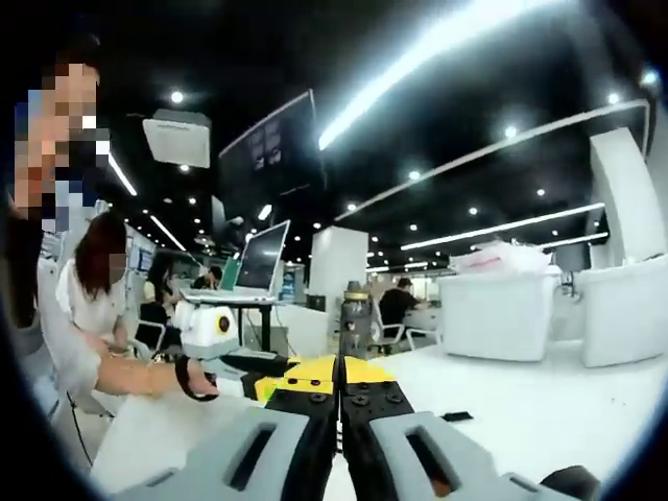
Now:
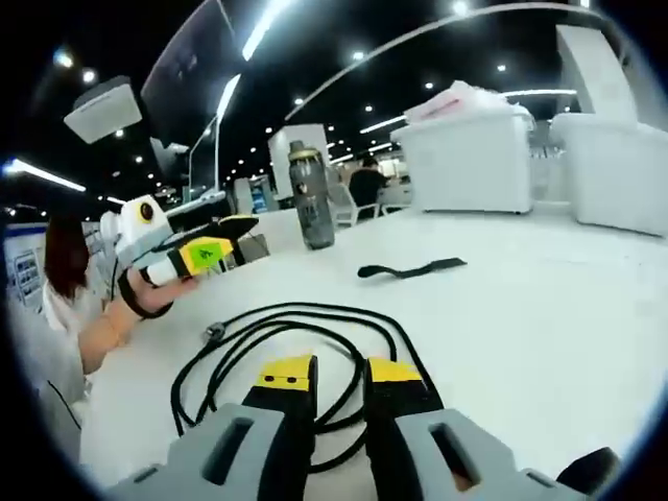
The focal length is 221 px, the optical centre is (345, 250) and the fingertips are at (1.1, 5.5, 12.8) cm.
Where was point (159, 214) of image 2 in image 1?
[232, 327]
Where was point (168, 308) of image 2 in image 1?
[212, 398]
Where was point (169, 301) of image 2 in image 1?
[215, 393]
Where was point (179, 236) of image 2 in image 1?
[245, 353]
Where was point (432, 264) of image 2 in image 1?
[444, 415]
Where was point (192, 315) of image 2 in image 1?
[230, 407]
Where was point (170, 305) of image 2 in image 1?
[215, 396]
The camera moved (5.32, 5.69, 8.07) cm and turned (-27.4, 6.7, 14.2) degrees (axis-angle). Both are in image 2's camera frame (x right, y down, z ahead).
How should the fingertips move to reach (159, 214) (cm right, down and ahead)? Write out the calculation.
Match in image 1: (232, 327)
Lens distortion: too large to triangulate
Depth by eye ≈ 19.2 cm
Right of the camera ≈ -22.3 cm
Down from the camera ≈ -4.4 cm
From the fingertips = (right, down, depth) - fingertips = (-22.3, -4.4, 19.2) - (1.1, 5.5, 12.8) = (-23.4, -9.9, 6.4) cm
Between the fingers? no
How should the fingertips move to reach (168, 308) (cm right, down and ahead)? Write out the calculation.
Match in image 1: (212, 398)
Lens distortion: too large to triangulate
Depth by eye ≈ 21.5 cm
Right of the camera ≈ -23.4 cm
Down from the camera ≈ 7.6 cm
From the fingertips = (right, down, depth) - fingertips = (-23.4, 7.6, 21.5) - (1.1, 5.5, 12.8) = (-24.5, 2.1, 8.7) cm
Between the fingers? no
